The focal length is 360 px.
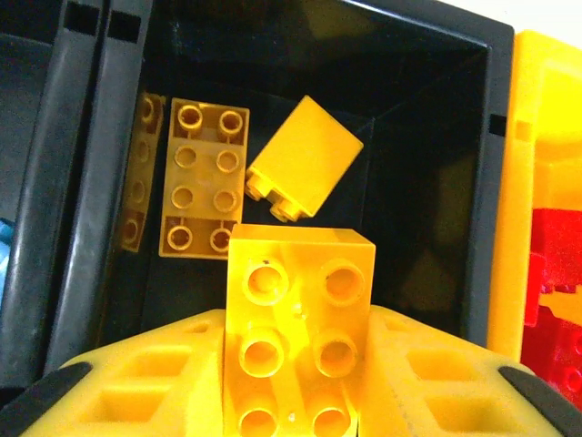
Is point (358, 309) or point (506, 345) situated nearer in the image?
point (358, 309)

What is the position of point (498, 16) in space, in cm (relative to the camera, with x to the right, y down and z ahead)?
(12.6, -12.1, 21.3)

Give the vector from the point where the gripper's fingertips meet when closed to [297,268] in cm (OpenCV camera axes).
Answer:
(0.1, -1.8, -1.6)

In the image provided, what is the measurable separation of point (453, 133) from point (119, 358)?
0.12m

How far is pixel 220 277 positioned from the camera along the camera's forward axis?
161mm

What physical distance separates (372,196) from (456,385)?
0.12 m

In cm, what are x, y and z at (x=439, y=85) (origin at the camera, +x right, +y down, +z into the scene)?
(5.7, -5.0, 13.4)

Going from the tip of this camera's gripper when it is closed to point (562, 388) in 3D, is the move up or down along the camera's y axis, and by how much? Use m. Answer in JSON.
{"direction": "down", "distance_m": 0.045}

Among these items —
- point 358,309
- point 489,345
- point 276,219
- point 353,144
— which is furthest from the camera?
point 276,219

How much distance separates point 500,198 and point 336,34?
2.96 inches

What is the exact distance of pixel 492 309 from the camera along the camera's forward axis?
10.9 centimetres

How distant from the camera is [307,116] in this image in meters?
0.14

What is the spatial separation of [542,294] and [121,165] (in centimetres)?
22.0

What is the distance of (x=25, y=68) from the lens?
0.485 feet

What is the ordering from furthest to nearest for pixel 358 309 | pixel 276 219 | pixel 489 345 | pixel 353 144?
1. pixel 276 219
2. pixel 353 144
3. pixel 489 345
4. pixel 358 309

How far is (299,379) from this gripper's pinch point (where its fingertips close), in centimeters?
1.5

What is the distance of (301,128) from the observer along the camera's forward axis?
14.2cm

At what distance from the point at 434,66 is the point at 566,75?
4.5cm

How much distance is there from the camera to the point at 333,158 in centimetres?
14.5

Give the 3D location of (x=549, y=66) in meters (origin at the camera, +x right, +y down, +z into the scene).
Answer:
(0.088, -0.051, 0.120)

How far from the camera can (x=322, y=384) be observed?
0.273 feet

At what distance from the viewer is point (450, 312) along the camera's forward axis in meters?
0.11

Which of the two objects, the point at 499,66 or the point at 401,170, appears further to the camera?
the point at 401,170

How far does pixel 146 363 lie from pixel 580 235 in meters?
0.20

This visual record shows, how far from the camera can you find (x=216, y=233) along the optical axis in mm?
141

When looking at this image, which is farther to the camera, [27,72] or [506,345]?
[27,72]

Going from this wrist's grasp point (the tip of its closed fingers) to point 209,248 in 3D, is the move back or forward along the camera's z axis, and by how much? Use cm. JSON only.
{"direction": "forward", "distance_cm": 4.8}
